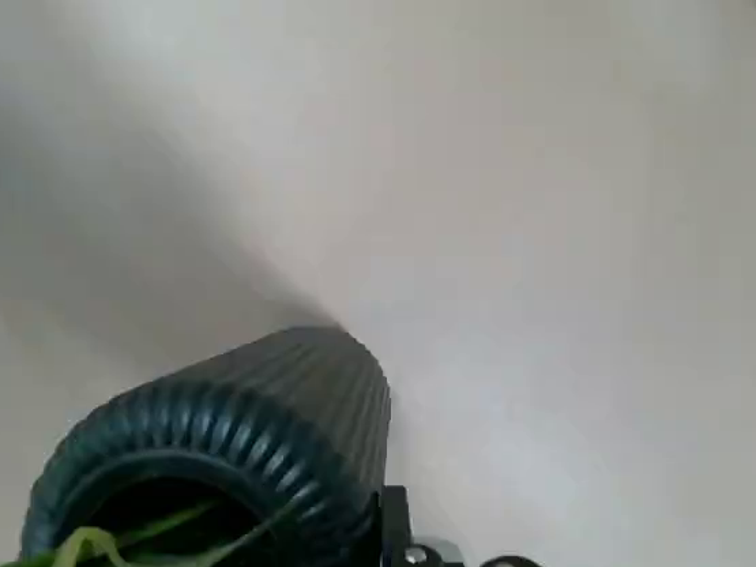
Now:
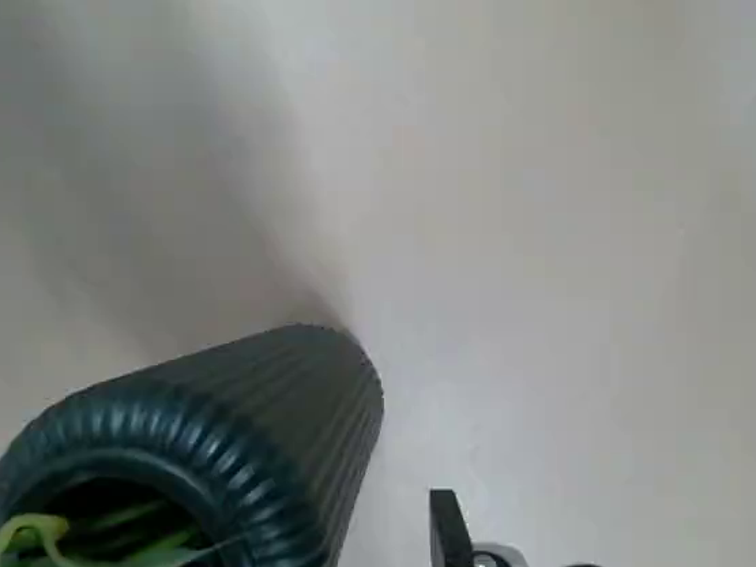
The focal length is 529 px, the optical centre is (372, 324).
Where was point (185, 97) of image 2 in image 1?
[161, 166]
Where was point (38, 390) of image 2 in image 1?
hidden
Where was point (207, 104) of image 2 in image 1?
[181, 167]
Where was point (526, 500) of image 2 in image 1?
[568, 445]
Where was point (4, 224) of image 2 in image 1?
[33, 322]
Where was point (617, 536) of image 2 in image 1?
[662, 456]
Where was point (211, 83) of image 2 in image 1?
[180, 148]
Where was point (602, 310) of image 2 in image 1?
[589, 251]
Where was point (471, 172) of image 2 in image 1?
[433, 160]
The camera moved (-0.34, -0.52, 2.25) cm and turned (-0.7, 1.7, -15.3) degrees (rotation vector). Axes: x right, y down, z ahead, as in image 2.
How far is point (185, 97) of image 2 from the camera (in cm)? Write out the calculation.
Same point in image 1: (161, 166)
Lens distortion: small
With the camera's turn undone = (161, 166) rotated by (0.7, -1.7, 15.3) degrees = (193, 104)
Disparity in x = 193 - 185 = 8 px, too small to triangulate
Depth: about 30.0 cm
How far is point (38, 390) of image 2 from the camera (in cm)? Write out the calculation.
Same point in image 1: hidden, so can't triangulate
Depth: about 30.8 cm
